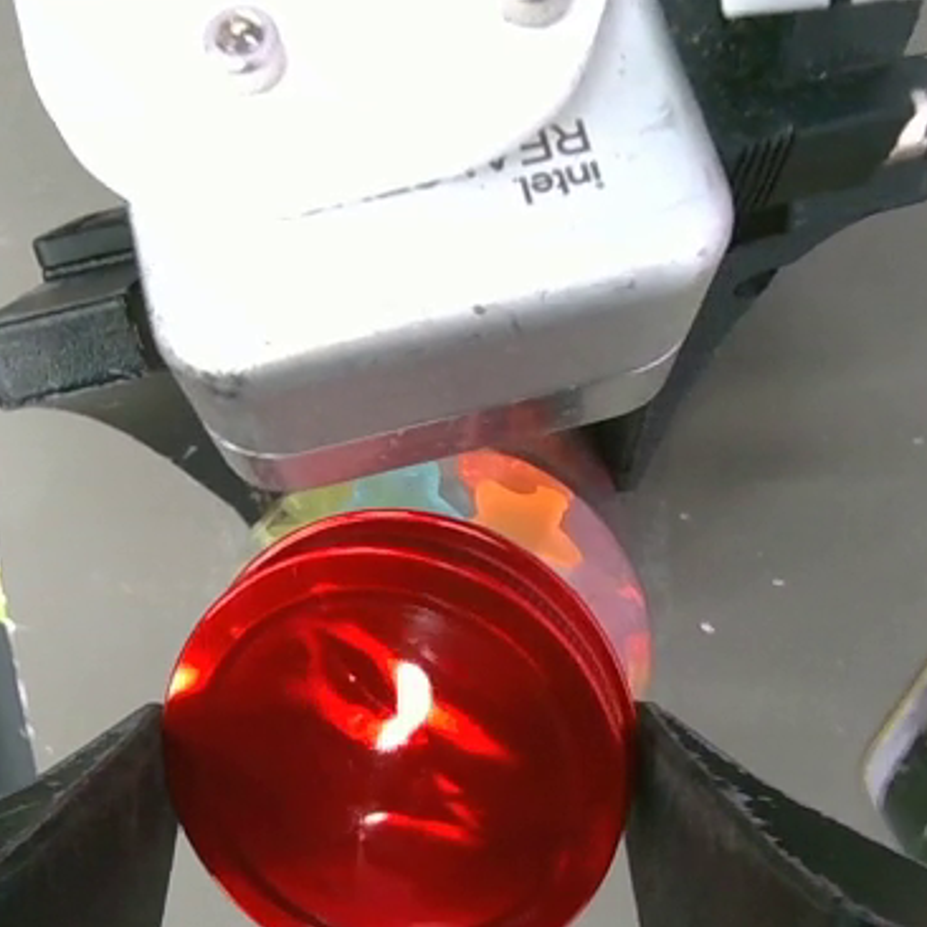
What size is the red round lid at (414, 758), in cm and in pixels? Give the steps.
Real size ≈ 6.4 cm
Edge pixels: (237, 581), (572, 916)
Size in the image = √((572 − 237)² + (916 − 581)²) = 474 px
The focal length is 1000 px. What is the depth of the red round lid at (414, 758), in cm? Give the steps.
Depth = focal length × real size / size in the image = 1000 × 6.4 / 474 = 13.5 cm
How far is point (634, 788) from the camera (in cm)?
13.7
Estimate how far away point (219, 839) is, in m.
0.140
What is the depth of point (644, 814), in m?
0.135
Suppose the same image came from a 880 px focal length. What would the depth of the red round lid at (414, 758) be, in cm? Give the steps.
Depth = focal length × real size / size in the image = 880 × 6.4 / 474 = 11.9 cm
